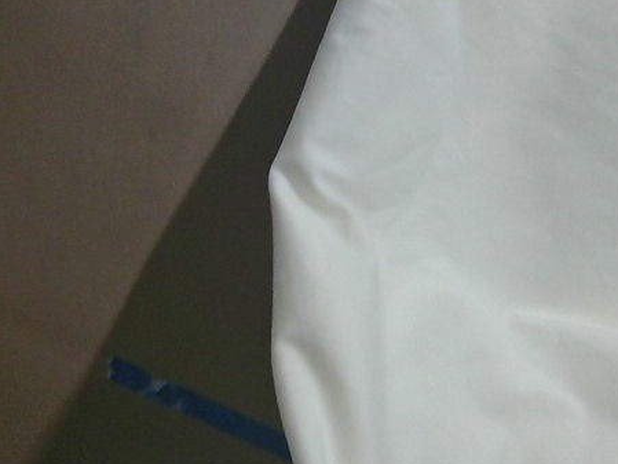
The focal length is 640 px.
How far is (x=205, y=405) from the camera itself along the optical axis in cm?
26.8

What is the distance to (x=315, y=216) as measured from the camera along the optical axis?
0.231m

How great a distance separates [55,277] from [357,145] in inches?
5.14

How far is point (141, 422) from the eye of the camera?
26.2 cm

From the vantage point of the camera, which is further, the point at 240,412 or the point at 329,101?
the point at 240,412

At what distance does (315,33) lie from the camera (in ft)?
0.886

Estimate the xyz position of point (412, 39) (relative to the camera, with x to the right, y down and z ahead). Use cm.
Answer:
(4.2, -7.9, 26.7)

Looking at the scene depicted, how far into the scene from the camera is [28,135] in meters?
0.247

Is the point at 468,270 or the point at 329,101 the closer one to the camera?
the point at 329,101

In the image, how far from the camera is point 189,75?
0.852 ft

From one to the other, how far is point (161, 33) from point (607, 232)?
21.3cm

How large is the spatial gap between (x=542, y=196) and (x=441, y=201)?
49 mm

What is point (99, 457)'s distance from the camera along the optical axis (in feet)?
0.850

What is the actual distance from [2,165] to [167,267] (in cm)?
7.5

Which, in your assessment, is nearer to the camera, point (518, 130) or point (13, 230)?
point (13, 230)

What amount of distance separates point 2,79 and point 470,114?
0.189 m

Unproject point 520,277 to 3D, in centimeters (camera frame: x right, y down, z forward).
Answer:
(9.2, 2.0, 28.1)

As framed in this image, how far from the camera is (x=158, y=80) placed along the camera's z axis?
0.257m

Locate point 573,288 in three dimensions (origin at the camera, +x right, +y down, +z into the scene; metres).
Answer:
(0.118, 0.025, 0.290)

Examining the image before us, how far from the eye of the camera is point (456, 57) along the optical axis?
276 mm

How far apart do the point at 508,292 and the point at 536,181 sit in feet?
0.164
